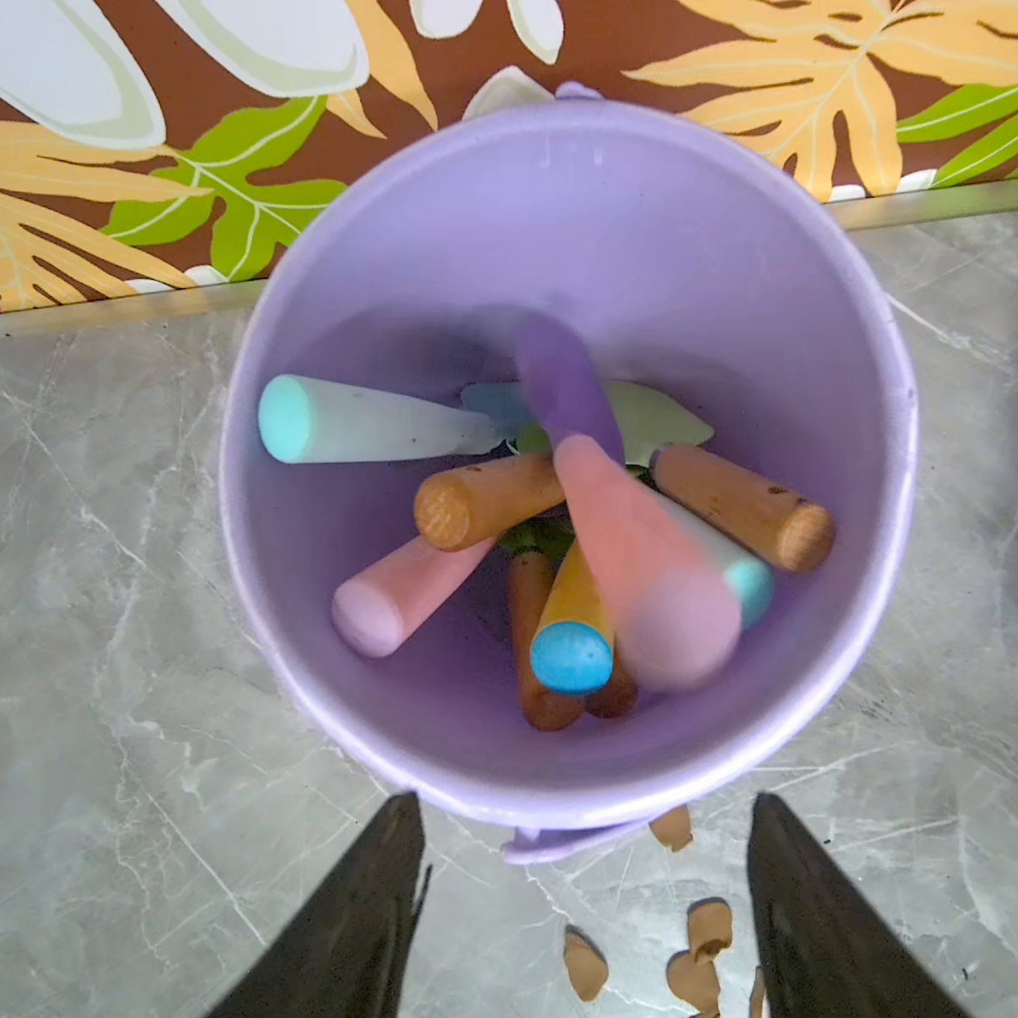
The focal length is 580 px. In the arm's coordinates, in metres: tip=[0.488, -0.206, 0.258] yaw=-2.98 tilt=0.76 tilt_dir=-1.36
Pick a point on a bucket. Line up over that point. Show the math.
Bucket: pixel (562, 152)
Spot straight below the gripper: (590, 780)
Gap right in the image: about -0.008 m
Gap up in the image: about 0.187 m
Image right, in the arm's axes = (cos(yaw), sin(yaw)) = (cos(-2.98), sin(-2.98)) = (-0.987, -0.161)
Image up, in the arm's axes = (-sin(yaw), cos(yaw)) = (0.161, -0.987)
Move = gap right * image right + gap up * image up = -0.008 * (-0.987, -0.161) + 0.187 * (0.161, -0.987) = (0.038, -0.183) m
Target = tip + move = (0.488, -0.206) + (0.038, -0.183) = (0.526, -0.389) m
Length of the move = sqrt(0.038^2 + (-0.183)^2) = 0.187 m
Already lined up (within 0.02 m)? 0.187 >= 0.02, so no
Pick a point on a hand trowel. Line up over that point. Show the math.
Hand trowel: pixel (618, 533)
Spot straight below the gripper: (590, 780)
Gap right in the image: about 0.008 m
Gap up in the image: about 0.063 m
Image right, in the arm's axes = (cos(yaw), sin(yaw)) = (cos(-2.98), sin(-2.98)) = (-0.987, -0.161)
Image up, in the arm's axes = (-sin(yaw), cos(yaw)) = (0.161, -0.987)
Move = gap right * image right + gap up * image up = 0.008 * (-0.987, -0.161) + 0.063 * (0.161, -0.987) = (0.002, -0.063) m
Target = tip + move = (0.488, -0.206) + (0.002, -0.063) = (0.490, -0.269) m
Length of the move = sqrt(0.002^2 + (-0.063)^2) = 0.063 m
Already lined up (within 0.02 m)? 0.063 >= 0.02, so no
